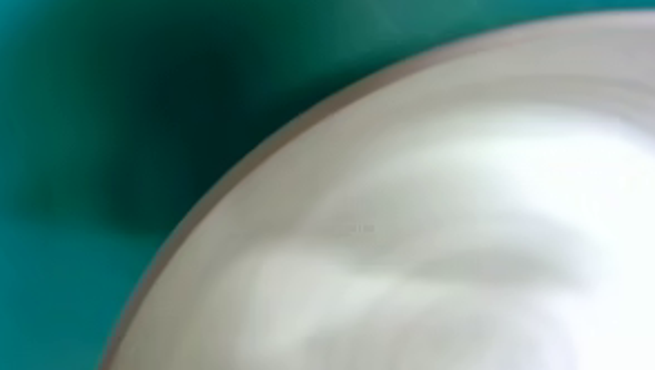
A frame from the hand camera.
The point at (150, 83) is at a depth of 12.1 cm.
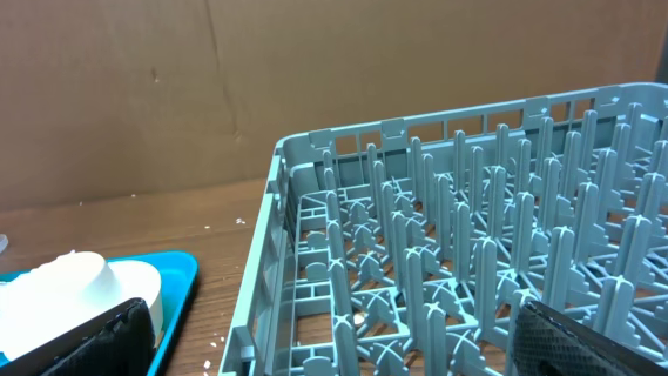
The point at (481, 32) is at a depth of 55.1 cm.
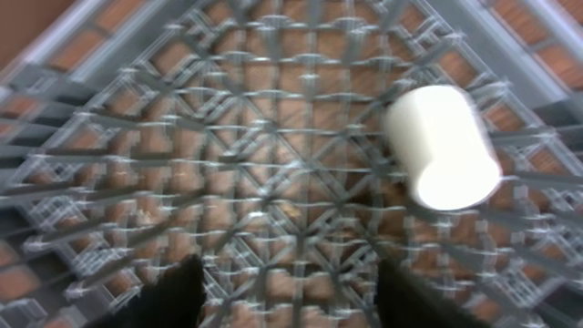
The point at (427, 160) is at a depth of 21.1 cm.
